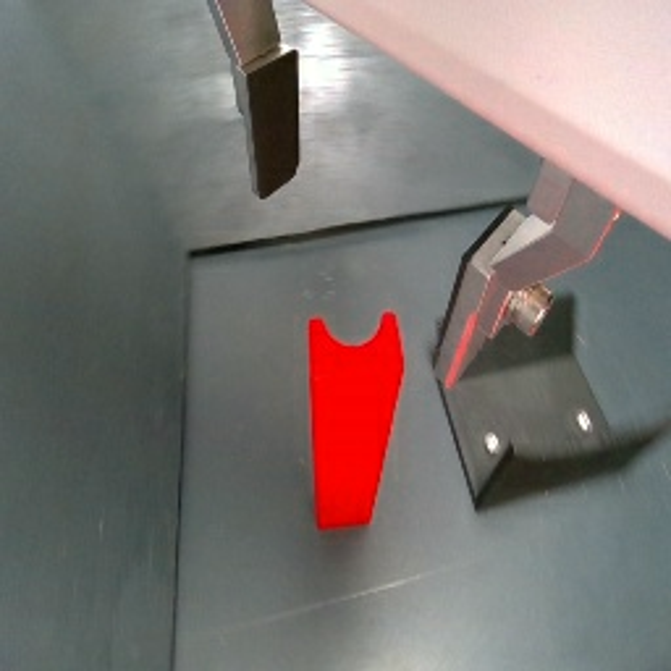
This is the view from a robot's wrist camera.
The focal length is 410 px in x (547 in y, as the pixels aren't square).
From this vantage point, how far off is the surface at [538, 349]? Tell me briefly. The depth at the surface at [538, 349] is 13.2 inches.
How much distance separates the camera from the surface at [40, 596]? Use a full sentence. The distance between the lens and the surface at [40, 596] is 8.0 inches.
In the actual world, the surface at [475, 562] is how far from the surface at [247, 515]? Use a full sentence. Measured point to point, the surface at [475, 562] and the surface at [247, 515] are 6.2 inches apart.
Estimate the camera's range to the surface at [247, 515]. Tell me briefly. The surface at [247, 515] is at a depth of 11.4 inches.
what depth is the surface at [326, 273] at
Tell me briefly. The surface at [326, 273] is at a depth of 15.4 inches.
If I'm looking through this camera, how far away is the surface at [19, 465]? Use a full sentence. The camera sees the surface at [19, 465] at a depth of 8.6 inches.
what is distance of the surface at [491, 205] to the camera
Use a full sentence. Along the camera's viewing axis, the surface at [491, 205] is 17.1 inches out.
